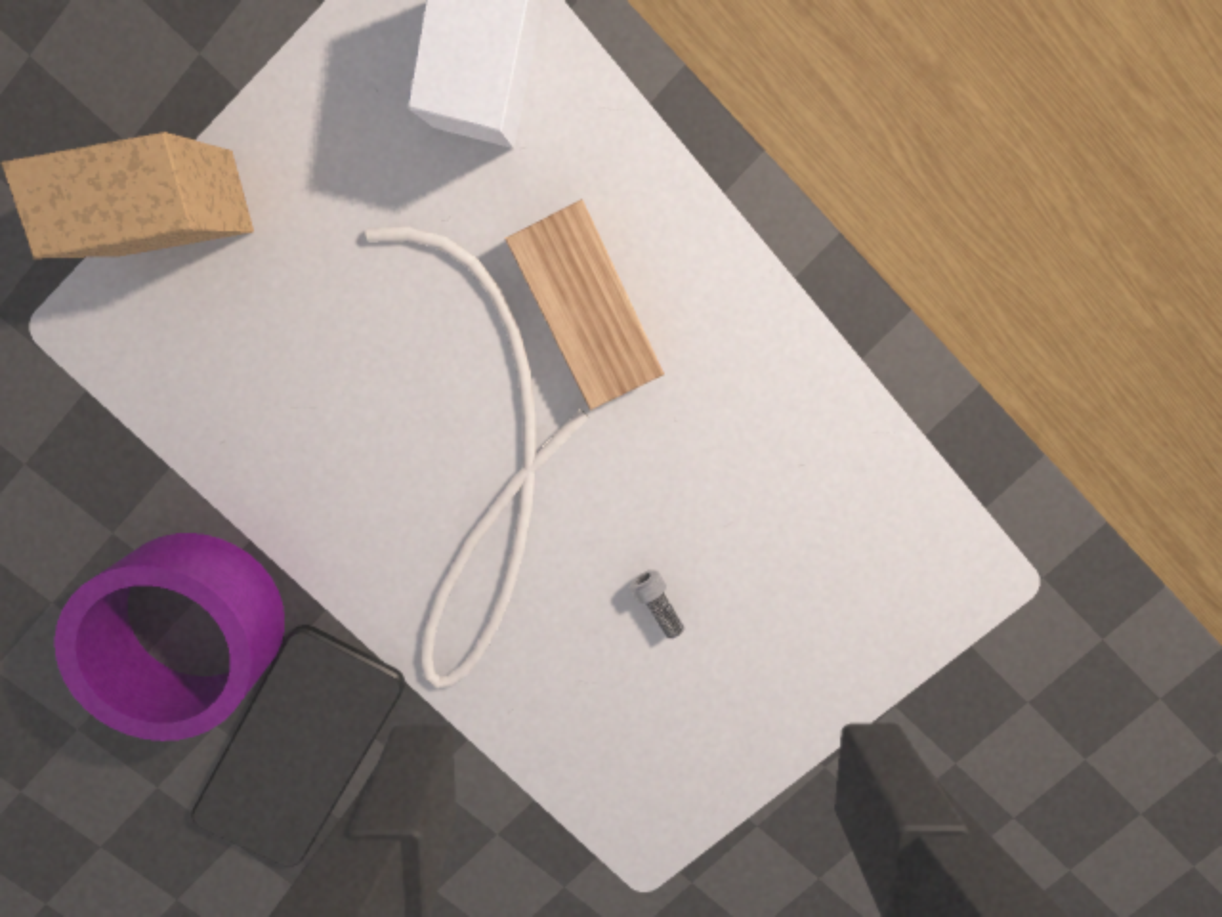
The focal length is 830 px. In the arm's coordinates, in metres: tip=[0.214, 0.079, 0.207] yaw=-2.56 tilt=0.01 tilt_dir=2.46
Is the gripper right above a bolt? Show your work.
Bolt: at (657, 602)
Where the gripper would land: (607, 416)
Offset right in the image ≈ 0.027 m
Offset up in the image ≈ -0.101 m
Image right, in the arm's axes = (cos(yaw), sin(yaw)) = (cos(-2.56), sin(-2.56)) = (-0.836, -0.549)
Image up, in the arm's axes = (-sin(yaw), cos(yaw)) = (0.549, -0.836)
Move = offset right * image right + offset up * image up = 0.027 * (-0.836, -0.549) + (-0.101) * (0.549, -0.836) = (-0.078, 0.070) m
New position = tip + move = (0.214, 0.079) + (-0.078, 0.070) = (0.136, 0.149) m
Distance to move = sqrt((-0.078)^2 + 0.070^2) = 0.105 m
Lined up (within 0.02 m)? 0.105 >= 0.02, so no
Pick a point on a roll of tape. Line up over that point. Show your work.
Roll of tape: at (138, 677)
Where the gripper would land: (607, 416)
Offset right in the image ≈ -0.254 m
Offset up in the image ≈ -0.141 m
Image right, in the arm's axes = (cos(yaw), sin(yaw)) = (cos(-2.56), sin(-2.56)) = (-0.836, -0.549)
Image up, in the arm's axes = (-sin(yaw), cos(yaw)) = (0.549, -0.836)
Move = offset right * image right + offset up * image up = -0.254 * (-0.836, -0.549) + (-0.141) * (0.549, -0.836) = (0.135, 0.257) m
New position = tip + move = (0.214, 0.079) + (0.135, 0.257) = (0.349, 0.336) m
Distance to move = sqrt(0.135^2 + 0.257^2) = 0.290 m
Lined up to begin with (within 0.02 m)? 0.290 >= 0.02, so no
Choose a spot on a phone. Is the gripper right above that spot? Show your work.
Phone: at (298, 746)
Where the gripper would land: (607, 416)
Offset right in the image ≈ -0.176 m
Offset up in the image ≈ -0.191 m
Image right, in the arm's axes = (cos(yaw), sin(yaw)) = (cos(-2.56), sin(-2.56)) = (-0.836, -0.549)
Image up, in the arm's axes = (-sin(yaw), cos(yaw)) = (0.549, -0.836)
Move = offset right * image right + offset up * image up = -0.176 * (-0.836, -0.549) + (-0.191) * (0.549, -0.836) = (0.042, 0.256) m
New position = tip + move = (0.214, 0.079) + (0.042, 0.256) = (0.256, 0.335) m
Distance to move = sqrt(0.042^2 + 0.256^2) = 0.259 m
Lined up (within 0.02 m)? 0.259 >= 0.02, so no
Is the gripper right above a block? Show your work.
Block: at (585, 304)
Where the gripper would land: (607, 416)
Offset right in the image ≈ -0.011 m
Offset up in the image ≈ 0.059 m
Image right, in the arm's axes = (cos(yaw), sin(yaw)) = (cos(-2.56), sin(-2.56)) = (-0.836, -0.549)
Image up, in the arm's axes = (-sin(yaw), cos(yaw)) = (0.549, -0.836)
Move = offset right * image right + offset up * image up = -0.011 * (-0.836, -0.549) + 0.059 * (0.549, -0.836) = (0.042, -0.043) m
New position = tip + move = (0.214, 0.079) + (0.042, -0.043) = (0.256, 0.036) m
Distance to move = sqrt(0.042^2 + (-0.043)^2) = 0.060 m
Lined up (within 0.02 m)? 0.060 >= 0.02, so no
